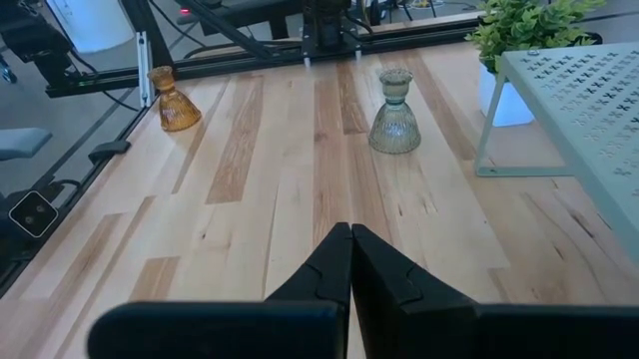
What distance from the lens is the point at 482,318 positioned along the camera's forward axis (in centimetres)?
3.4

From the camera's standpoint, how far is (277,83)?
624mm

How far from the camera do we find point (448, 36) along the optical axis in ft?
2.156

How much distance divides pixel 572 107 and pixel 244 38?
0.596 metres

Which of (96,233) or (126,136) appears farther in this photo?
(126,136)

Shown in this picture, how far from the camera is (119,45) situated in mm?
3358

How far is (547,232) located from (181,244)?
364mm

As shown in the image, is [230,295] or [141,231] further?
[141,231]

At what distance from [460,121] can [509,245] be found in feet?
0.698

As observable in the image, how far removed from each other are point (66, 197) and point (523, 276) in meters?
0.529

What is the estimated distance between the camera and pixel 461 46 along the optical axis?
642mm

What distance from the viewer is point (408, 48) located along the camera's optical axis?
2.190 feet

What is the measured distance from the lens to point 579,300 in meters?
0.250

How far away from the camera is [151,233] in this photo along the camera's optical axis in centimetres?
36.6

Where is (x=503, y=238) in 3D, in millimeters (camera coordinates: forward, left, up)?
(301, -172, -54)

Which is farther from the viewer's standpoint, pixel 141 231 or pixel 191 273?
pixel 141 231

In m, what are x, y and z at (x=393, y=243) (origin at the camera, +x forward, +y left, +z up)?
(0.313, -0.072, -0.061)

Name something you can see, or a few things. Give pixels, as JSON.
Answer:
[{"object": "clear holder", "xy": [395, 126]}]
